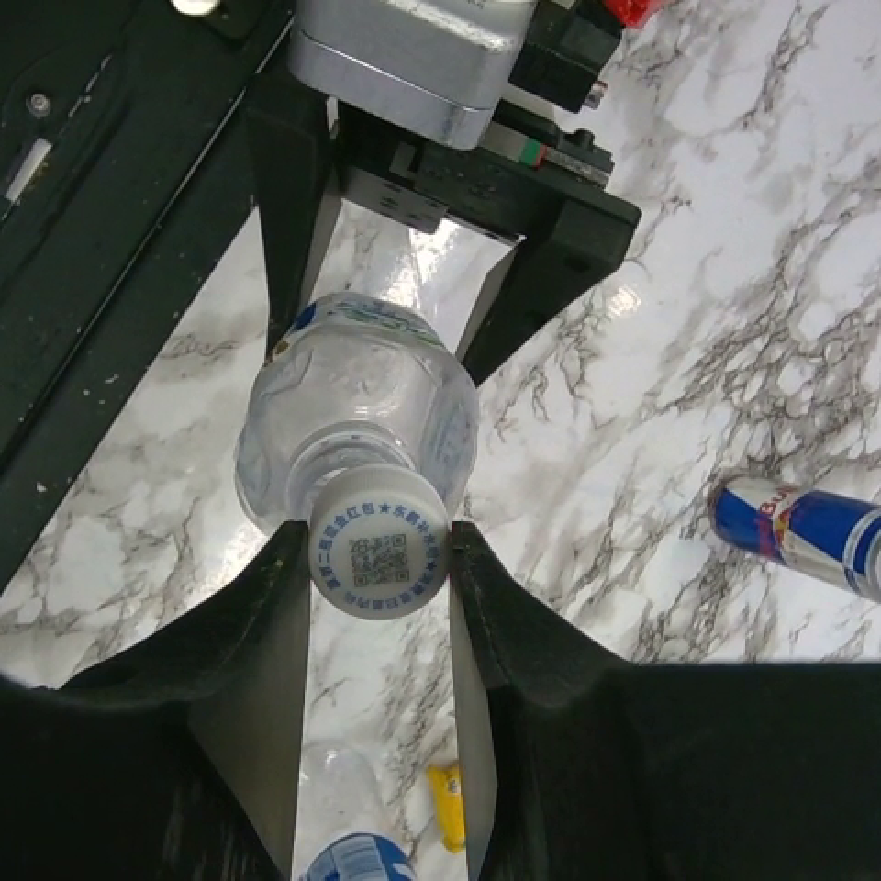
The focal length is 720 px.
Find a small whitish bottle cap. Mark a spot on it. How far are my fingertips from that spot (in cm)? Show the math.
Where the fingertips would meet: pixel (382, 539), depth ≈ 14.9 cm
Small whitish bottle cap: pixel (380, 518), depth ≈ 14.1 cm
Ahead = object depth - fingertip depth = 14.1 - 14.9 = -0.8 cm
Right of the fingertips ≈ 0.0 cm
Down from the fingertips ≈ -0.5 cm
Distance = sqrt(ahead^2 + right^2 + down^2) = sqrt((-0.8)^2 + 0.0^2 + (-0.5)^2) = 0.9 cm
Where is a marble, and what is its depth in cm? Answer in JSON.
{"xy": [793, 325], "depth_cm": 50.0}
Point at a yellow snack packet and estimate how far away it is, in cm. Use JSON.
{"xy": [441, 775], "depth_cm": 44.9}
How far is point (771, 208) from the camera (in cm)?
48.3
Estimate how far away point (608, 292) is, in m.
0.461
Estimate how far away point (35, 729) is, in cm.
4.2
